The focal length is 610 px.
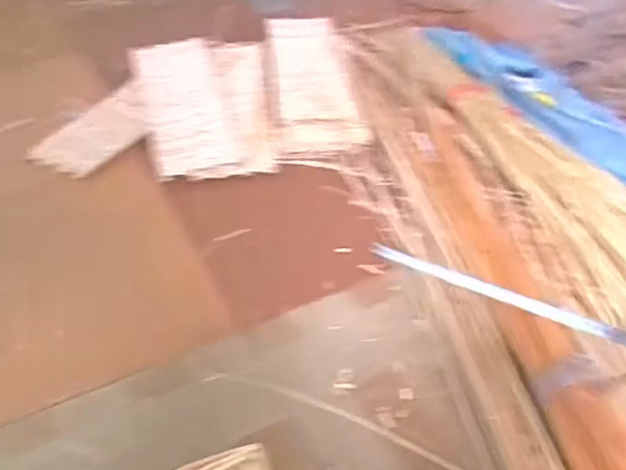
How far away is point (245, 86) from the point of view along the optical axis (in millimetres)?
1472

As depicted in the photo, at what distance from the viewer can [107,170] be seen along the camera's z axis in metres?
1.238

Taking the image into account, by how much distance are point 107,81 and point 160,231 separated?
3.919 ft

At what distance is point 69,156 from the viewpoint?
1.313 m

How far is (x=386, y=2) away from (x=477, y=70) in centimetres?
70.4

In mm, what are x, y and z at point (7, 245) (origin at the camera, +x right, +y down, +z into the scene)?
(-514, 18, 1031)

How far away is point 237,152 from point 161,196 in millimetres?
201

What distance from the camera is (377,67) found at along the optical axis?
154.2cm

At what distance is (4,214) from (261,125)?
1.912 feet

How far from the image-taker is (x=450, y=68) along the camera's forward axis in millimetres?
1490

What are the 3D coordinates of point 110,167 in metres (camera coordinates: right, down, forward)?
(-0.413, -0.138, 1.252)

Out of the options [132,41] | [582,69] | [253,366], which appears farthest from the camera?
[132,41]

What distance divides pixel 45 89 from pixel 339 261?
1536 millimetres

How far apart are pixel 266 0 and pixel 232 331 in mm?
1395

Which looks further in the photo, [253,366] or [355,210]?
[355,210]

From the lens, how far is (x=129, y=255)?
116.4cm

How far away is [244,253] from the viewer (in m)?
1.095

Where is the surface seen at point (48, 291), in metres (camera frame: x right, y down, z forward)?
(-0.462, 0.098, 1.072)

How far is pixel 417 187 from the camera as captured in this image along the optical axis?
1.215m

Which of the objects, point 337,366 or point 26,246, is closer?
point 337,366

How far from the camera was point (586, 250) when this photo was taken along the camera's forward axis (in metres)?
1.040

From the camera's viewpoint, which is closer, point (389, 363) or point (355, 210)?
point (389, 363)

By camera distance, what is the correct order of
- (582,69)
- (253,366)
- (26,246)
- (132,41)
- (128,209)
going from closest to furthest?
(253,366), (26,246), (128,209), (582,69), (132,41)
